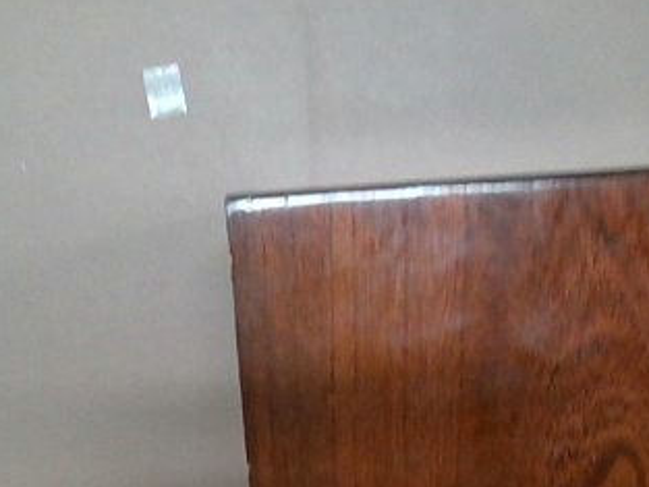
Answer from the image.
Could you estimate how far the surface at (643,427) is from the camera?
It's about 32.9 cm away.

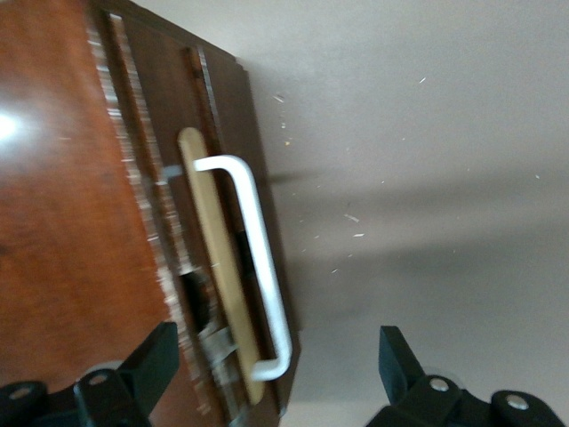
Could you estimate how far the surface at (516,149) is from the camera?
It's about 32.3 cm away.

